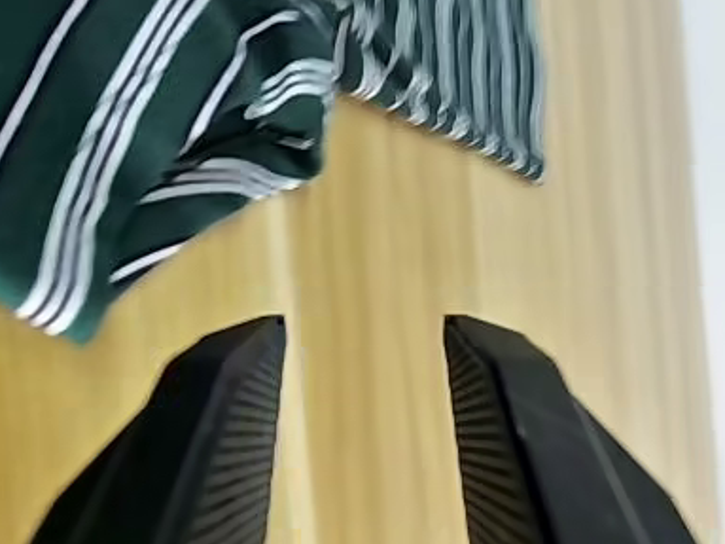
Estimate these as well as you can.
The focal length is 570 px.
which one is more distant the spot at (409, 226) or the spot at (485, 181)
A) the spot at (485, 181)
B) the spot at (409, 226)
A) the spot at (485, 181)
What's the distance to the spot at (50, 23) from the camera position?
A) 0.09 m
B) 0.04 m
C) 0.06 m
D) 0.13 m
D) 0.13 m
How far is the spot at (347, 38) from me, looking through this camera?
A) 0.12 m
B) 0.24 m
B) 0.24 m
